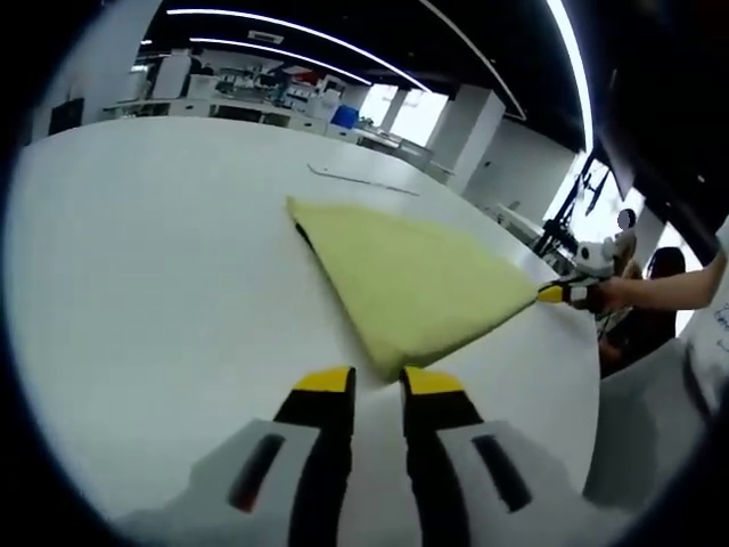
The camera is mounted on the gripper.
[INFO] the surface at (550,215) camera depth: 3.83 meters
[INFO] nearest to cam (the surface at (527,203)|the surface at (377,463)): The surface at (377,463)
[INFO] Distance (the surface at (437,129), the surface at (550,215)): 3.25 meters
[INFO] camera depth of the surface at (457,154): 4.03 meters
